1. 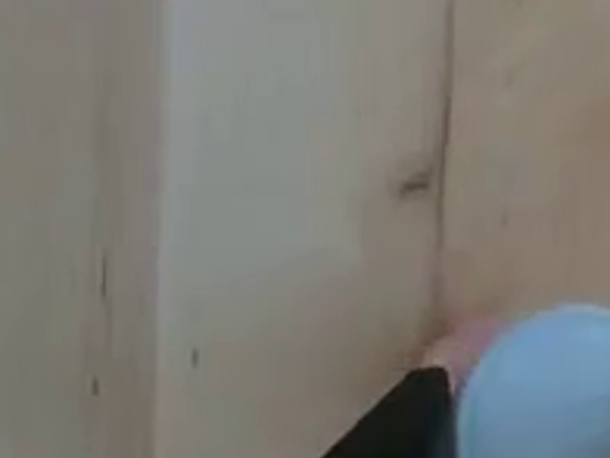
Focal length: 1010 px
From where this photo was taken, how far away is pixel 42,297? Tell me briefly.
It's 16.9 cm away.
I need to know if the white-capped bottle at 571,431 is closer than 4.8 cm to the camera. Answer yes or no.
No.
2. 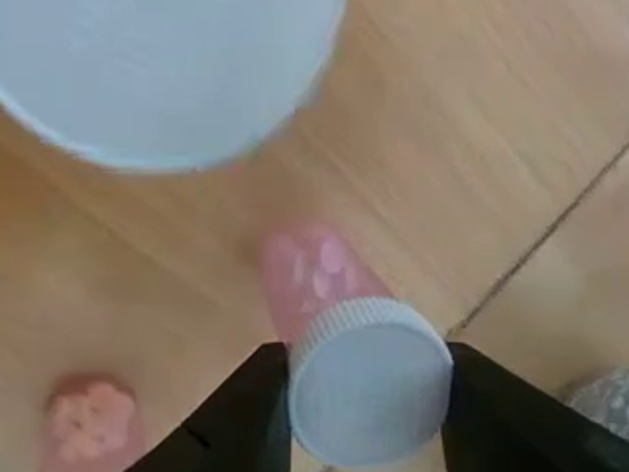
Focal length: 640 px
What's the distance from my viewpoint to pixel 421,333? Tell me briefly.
That's 9.1 cm.
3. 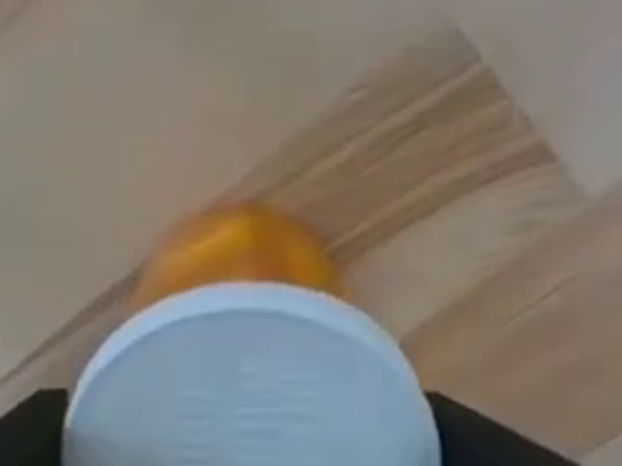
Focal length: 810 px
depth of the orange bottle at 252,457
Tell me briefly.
Roughly 8.9 cm.
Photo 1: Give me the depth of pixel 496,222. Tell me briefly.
Around 16.2 cm.
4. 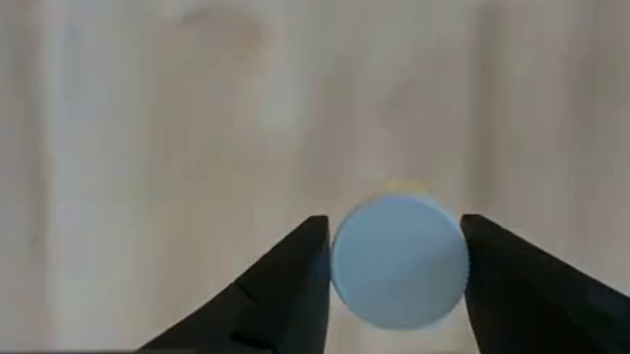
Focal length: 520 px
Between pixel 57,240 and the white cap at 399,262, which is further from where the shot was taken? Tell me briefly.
Pixel 57,240 is the farther one.
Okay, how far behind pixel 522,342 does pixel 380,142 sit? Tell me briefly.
By about 14.2 cm.
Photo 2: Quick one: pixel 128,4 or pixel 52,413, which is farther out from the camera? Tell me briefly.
It would be pixel 52,413.
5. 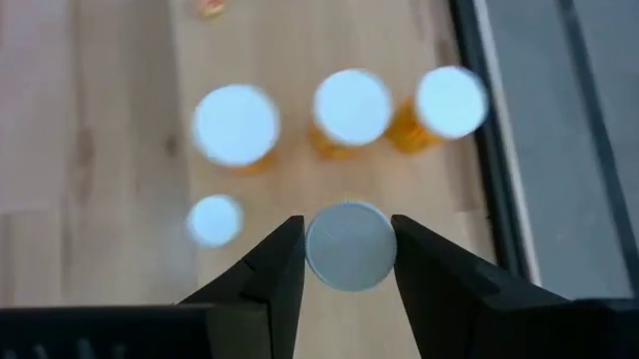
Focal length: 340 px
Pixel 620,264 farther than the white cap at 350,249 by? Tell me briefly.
Around 114.5 cm deeper.
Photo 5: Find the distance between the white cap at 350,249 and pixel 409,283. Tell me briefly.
That's roughly 1.8 cm.
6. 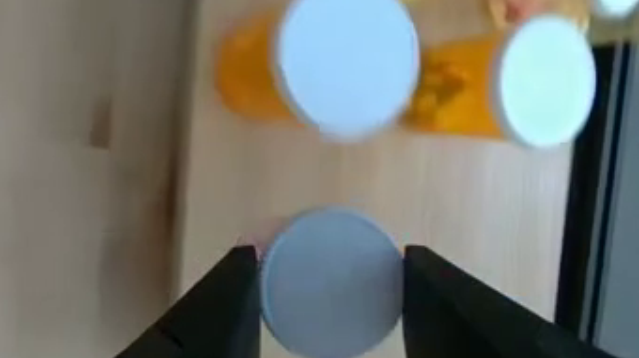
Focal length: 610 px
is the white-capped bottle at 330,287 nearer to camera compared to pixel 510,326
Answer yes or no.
No.
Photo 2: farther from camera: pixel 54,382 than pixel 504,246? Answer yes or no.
No.
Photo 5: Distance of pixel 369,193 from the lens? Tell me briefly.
It's about 25.8 cm away.
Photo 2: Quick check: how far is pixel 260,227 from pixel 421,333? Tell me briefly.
They're about 7.1 cm apart.
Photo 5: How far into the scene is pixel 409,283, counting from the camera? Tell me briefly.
8.9 cm, roughly.
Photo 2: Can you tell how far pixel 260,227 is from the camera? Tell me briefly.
The camera is 15.4 cm from pixel 260,227.
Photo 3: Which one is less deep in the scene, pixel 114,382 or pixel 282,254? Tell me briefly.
Going with pixel 114,382.
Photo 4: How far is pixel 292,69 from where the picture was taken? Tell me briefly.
About 21.5 cm.
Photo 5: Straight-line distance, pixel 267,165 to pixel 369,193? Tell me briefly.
The distance is about 7.9 cm.
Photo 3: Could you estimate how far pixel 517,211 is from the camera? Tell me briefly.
Its depth is about 15.6 cm.
